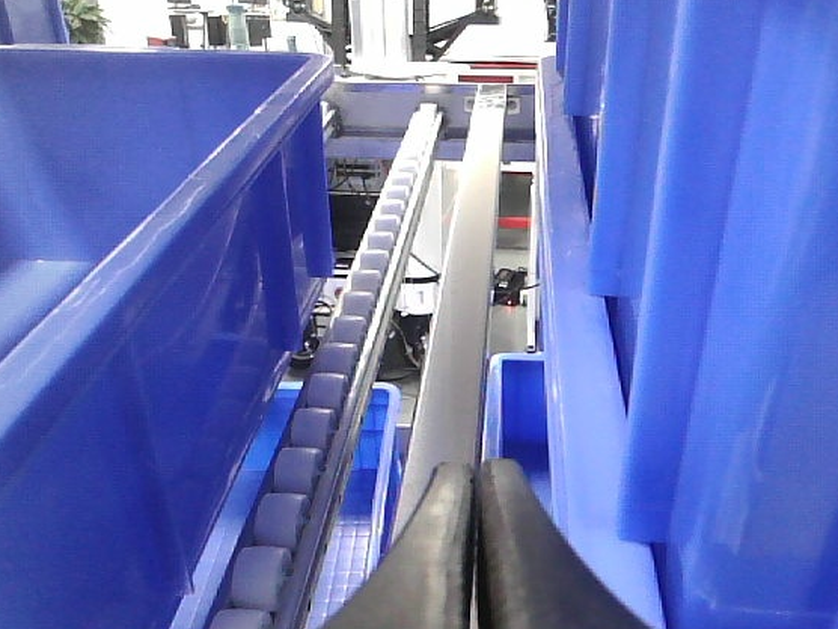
(1) How big is the sideways gap from the hand to the small blue bin near (162, 252), and which way? Give it in centimetres.
Solution: Left: 11.3 centimetres.
(2) Compute the distance along the gripper's forward axis from the finger tips to the small blue bin near (162, 252). Give it in centimetres.
Solution: About 16.6 centimetres.
